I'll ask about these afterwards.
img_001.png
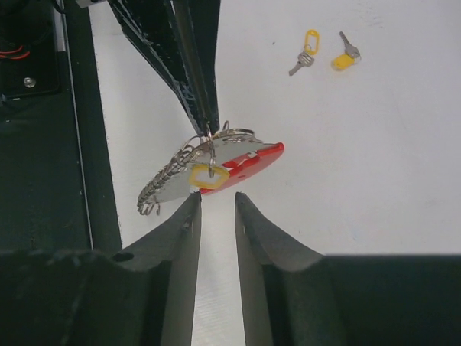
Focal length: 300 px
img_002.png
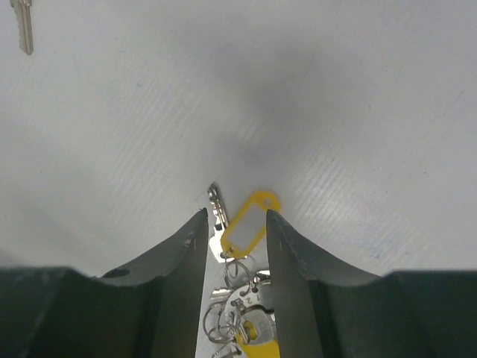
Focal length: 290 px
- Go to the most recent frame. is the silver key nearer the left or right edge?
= left
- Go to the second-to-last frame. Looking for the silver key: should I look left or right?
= right
